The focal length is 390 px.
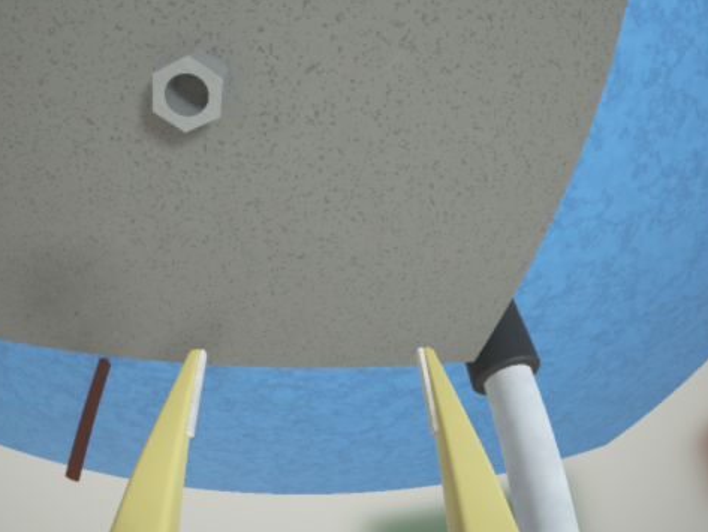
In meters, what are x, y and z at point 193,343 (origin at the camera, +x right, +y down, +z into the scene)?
(-0.158, 0.079, 0.356)

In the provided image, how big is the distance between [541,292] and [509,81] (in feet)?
5.261

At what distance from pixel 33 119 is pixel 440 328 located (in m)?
0.388

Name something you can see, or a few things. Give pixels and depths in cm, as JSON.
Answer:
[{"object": "nut", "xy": [183, 108], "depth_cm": 18.6}]

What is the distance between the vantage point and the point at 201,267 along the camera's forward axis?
11.24 inches

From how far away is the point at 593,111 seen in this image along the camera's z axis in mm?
221

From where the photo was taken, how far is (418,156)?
0.238 meters

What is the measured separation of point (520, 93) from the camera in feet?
0.693

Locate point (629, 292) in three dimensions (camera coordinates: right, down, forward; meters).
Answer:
(1.499, 0.162, 1.727)

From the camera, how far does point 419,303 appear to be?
34.1 centimetres

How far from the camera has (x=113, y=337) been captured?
1.124 feet

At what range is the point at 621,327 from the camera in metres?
1.973

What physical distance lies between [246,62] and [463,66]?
124 mm

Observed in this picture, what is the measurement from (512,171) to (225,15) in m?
0.210

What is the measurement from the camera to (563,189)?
0.267 meters
